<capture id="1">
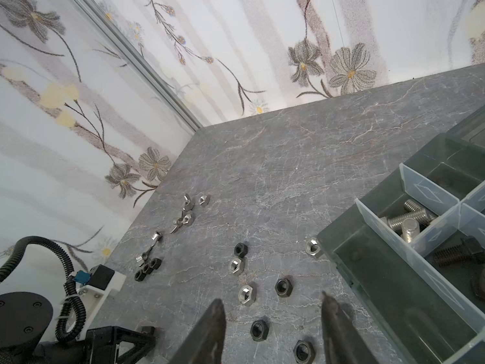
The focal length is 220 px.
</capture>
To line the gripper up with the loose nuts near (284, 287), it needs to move 0.020 metres right.
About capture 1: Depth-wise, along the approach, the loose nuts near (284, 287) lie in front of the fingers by 0.153 metres.
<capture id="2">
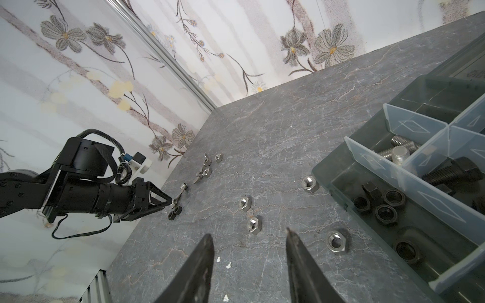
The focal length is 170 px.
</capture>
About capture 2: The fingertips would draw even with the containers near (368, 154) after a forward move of 0.123 metres.
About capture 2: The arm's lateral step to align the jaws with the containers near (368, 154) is 0.151 metres right.
